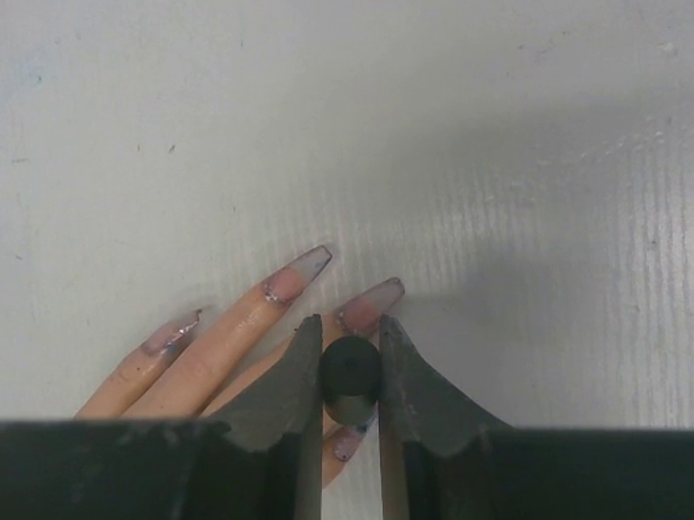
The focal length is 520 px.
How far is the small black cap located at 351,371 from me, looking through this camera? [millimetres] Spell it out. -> one hundred eighteen millimetres
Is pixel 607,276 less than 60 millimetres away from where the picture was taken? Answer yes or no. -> no
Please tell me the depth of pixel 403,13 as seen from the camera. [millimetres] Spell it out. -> one hundred sixty millimetres
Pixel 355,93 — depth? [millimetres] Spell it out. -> one hundred sixty-eight millimetres
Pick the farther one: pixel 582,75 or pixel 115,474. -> pixel 582,75
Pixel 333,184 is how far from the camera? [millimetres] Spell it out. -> one hundred seventy-two millimetres
